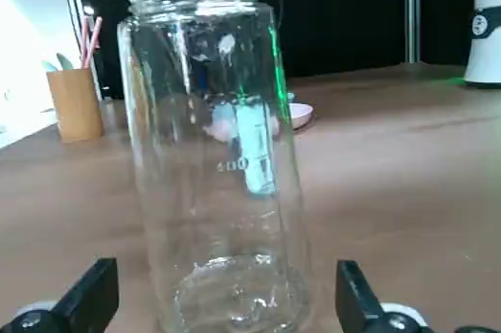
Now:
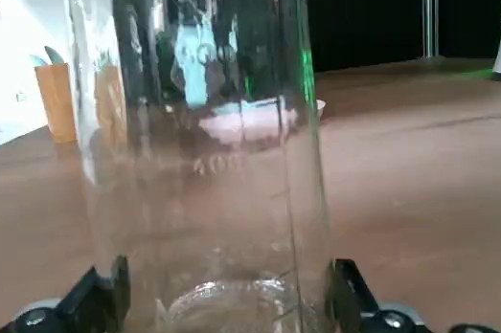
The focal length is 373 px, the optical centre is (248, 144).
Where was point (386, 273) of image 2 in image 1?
[357, 242]
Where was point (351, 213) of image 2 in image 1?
[333, 201]
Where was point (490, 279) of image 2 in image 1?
[432, 245]
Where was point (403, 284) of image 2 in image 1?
[369, 249]
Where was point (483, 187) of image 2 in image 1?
[438, 180]
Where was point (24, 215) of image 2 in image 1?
[55, 205]
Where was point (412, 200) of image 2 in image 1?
[382, 191]
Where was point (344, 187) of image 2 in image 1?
[328, 180]
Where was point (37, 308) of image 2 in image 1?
on the gripper
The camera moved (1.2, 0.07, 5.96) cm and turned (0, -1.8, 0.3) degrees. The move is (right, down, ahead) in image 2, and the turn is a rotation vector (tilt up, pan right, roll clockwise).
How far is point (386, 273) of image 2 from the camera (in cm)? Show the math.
In image 1: (357, 242)
Lens distortion: small
Corrected for the turn = (357, 242) rotated by (0, 1.8, -0.3) degrees = (370, 242)
Disparity in y = 242 - 273 = -31 px
Pixels from centre = 242 - 144 = 98 px
Depth = (focal length * move down - pixels from centre * move ahead) / disparity = (373 * 0.07 - 98 * 5.96) / (-31) = (26.11 - 584.08) / (-31) = -557.97 / (-31) = 18.0 cm
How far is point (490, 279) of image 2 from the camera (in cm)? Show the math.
In image 1: (432, 245)
Lens distortion: small
Corrected for the turn = (432, 245) rotated by (0, 1.8, -0.3) degrees = (447, 246)
Disparity in x = 447 - 490 = -43 px
Pixels from centre = 447 - 248 = 199 px
Depth = (focal length * move right - pixels from centre * move ahead) / disparity = (373 * 1.2 - 199 * 5.96) / (-43) = (447.6 - 1186.04) / (-43) = -738.44 / (-43) = 17.2 cm
